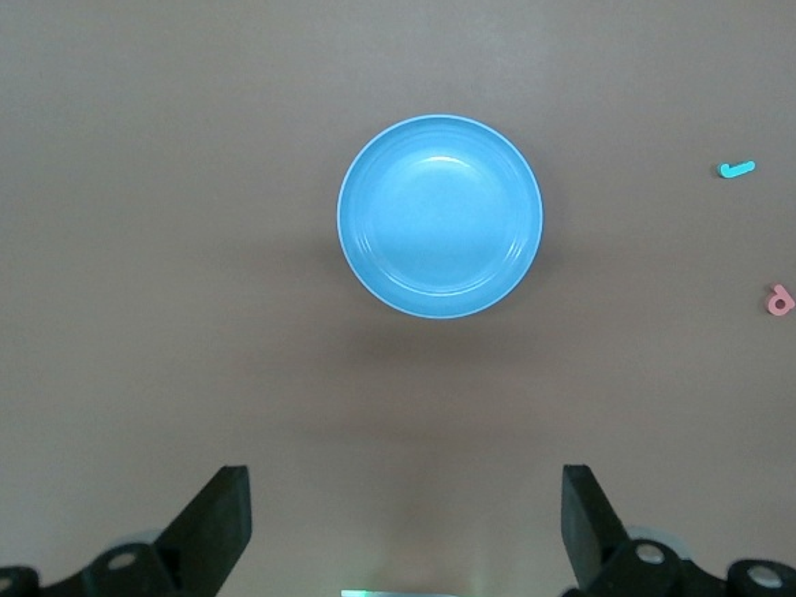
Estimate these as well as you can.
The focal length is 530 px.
* **Cam-frame end effector up/down to face the blue plate at (440, 216):** up
* **sensor-to-blue plate at (440, 216) distance (cm):** 53
* **side shift to align with the blue plate at (440, 216) (cm; use signs: + is right):** 1
